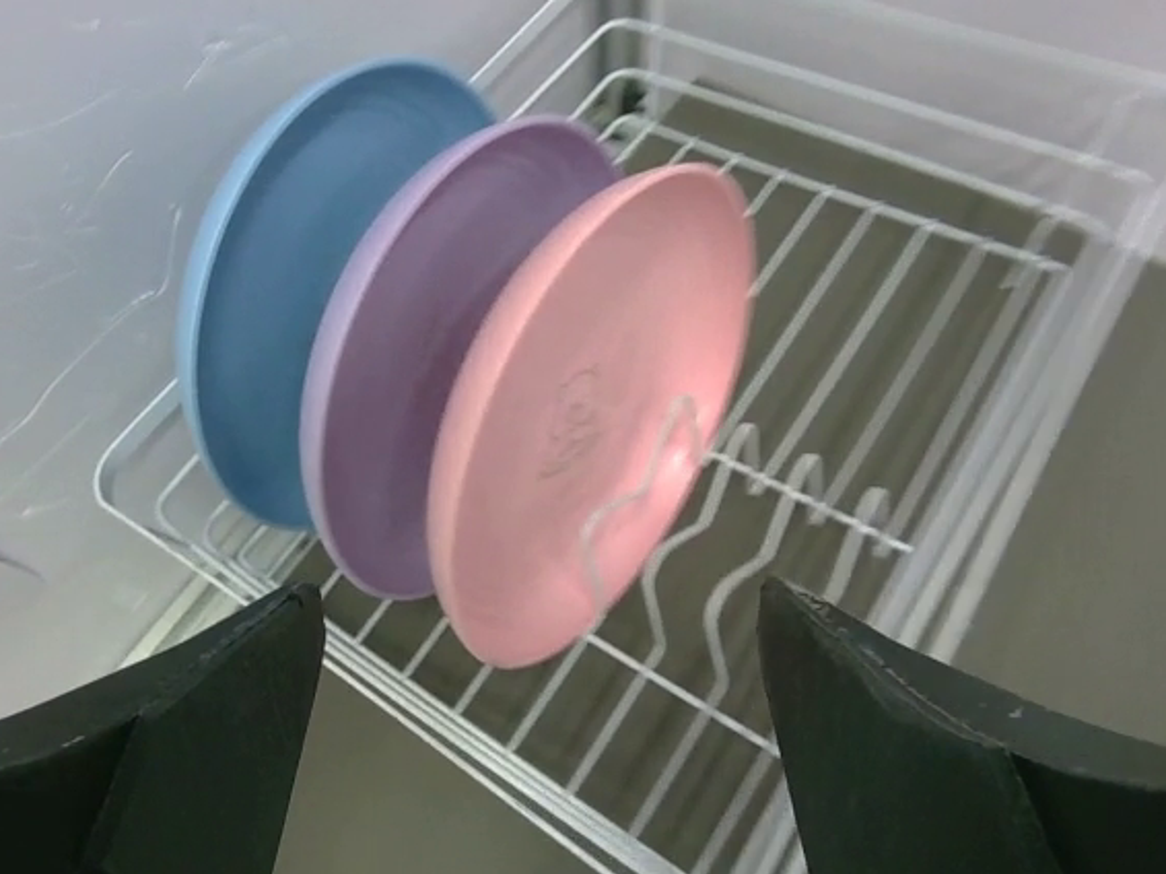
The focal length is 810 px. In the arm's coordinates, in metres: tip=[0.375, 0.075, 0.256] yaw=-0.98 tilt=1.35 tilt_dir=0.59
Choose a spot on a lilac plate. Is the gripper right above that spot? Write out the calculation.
Lilac plate: at (423, 279)
Spot straight below the gripper: (549, 780)
Error right in the image ≈ -0.044 m
Error up in the image ≈ 0.152 m
Image right, in the arm's axes = (cos(yaw), sin(yaw)) = (cos(-0.98), sin(-0.98)) = (0.557, -0.830)
Image up, in the arm's axes = (-sin(yaw), cos(yaw)) = (0.830, 0.557)
Move = error right × image right + error up × image up = -0.044 × (0.557, -0.830) + 0.152 × (0.830, 0.557) = (0.102, 0.121) m
New position = tip + move = (0.375, 0.075) + (0.102, 0.121) = (0.477, 0.196) m
Distance to move = √(0.102² + 0.121²) = 0.158 m
Lined up (within 0.02 m)? 0.158 ≥ 0.02, so no
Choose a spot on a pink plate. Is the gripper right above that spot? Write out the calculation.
Pink plate: at (619, 320)
Spot straight below the gripper: (549, 780)
Error right in the image ≈ 0.028 m
Error up in the image ≈ 0.150 m
Image right, in the arm's axes = (cos(yaw), sin(yaw)) = (cos(-0.98), sin(-0.98)) = (0.557, -0.830)
Image up, in the arm's axes = (-sin(yaw), cos(yaw)) = (0.830, 0.557)
Move = error right × image right + error up × image up = 0.028 × (0.557, -0.830) + 0.150 × (0.830, 0.557) = (0.140, 0.060) m
New position = tip + move = (0.375, 0.075) + (0.140, 0.060) = (0.515, 0.135) m
Distance to move = √(0.140² + 0.060²) = 0.152 m
Lined up (within 0.02 m)? 0.152 ≥ 0.02, so no
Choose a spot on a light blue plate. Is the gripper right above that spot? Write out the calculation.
Light blue plate: at (318, 174)
Spot straight below the gripper: (549, 780)
Error right in the image ≈ -0.086 m
Error up in the image ≈ 0.197 m
Image right, in the arm's axes = (cos(yaw), sin(yaw)) = (cos(-0.98), sin(-0.98)) = (0.557, -0.830)
Image up, in the arm's axes = (-sin(yaw), cos(yaw)) = (0.830, 0.557)
Move = error right × image right + error up × image up = -0.086 × (0.557, -0.830) + 0.197 × (0.830, 0.557) = (0.116, 0.181) m
New position = tip + move = (0.375, 0.075) + (0.116, 0.181) = (0.491, 0.256) m
Distance to move = √(0.116² + 0.181²) = 0.215 m
Lined up (within 0.02 m)? 0.215 ≥ 0.02, so no
